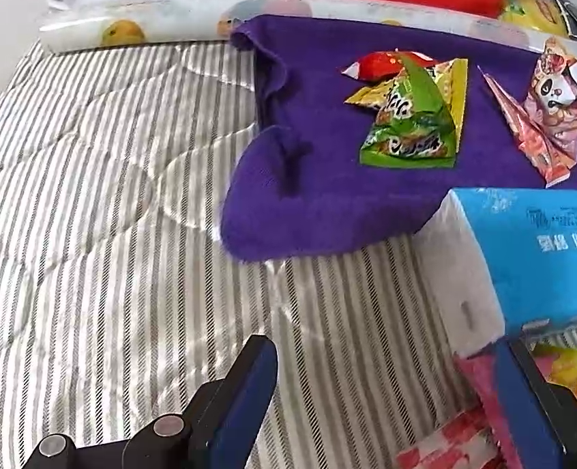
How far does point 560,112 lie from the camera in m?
0.28

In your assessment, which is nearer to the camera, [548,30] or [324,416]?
[324,416]

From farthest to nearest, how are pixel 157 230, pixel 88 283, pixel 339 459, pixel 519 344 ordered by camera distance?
pixel 157 230 → pixel 88 283 → pixel 339 459 → pixel 519 344

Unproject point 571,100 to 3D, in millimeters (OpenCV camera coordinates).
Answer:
(217, -109, 264)

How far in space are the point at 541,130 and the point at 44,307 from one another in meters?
0.39

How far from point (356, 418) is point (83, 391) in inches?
5.71

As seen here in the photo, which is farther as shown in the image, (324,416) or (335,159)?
(335,159)

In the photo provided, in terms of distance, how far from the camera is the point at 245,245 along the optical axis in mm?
237

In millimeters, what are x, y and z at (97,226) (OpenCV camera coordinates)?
(-123, -5, 249)

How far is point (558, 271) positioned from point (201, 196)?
217 mm

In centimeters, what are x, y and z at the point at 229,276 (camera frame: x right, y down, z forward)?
(-3.4, 2.4, 23.9)

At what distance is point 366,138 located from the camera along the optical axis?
0.932ft

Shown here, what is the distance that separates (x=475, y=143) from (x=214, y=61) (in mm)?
236

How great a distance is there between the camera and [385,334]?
0.23 metres

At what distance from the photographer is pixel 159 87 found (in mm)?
323

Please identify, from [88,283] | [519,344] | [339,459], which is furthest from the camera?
[88,283]

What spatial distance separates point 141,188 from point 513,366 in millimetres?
243

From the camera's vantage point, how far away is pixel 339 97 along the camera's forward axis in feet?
1.07

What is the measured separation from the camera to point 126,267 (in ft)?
0.77

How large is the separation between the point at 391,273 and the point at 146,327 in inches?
5.78

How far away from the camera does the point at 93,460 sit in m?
0.07

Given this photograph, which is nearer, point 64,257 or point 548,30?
point 64,257

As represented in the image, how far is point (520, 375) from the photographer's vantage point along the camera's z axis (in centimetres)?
8.6
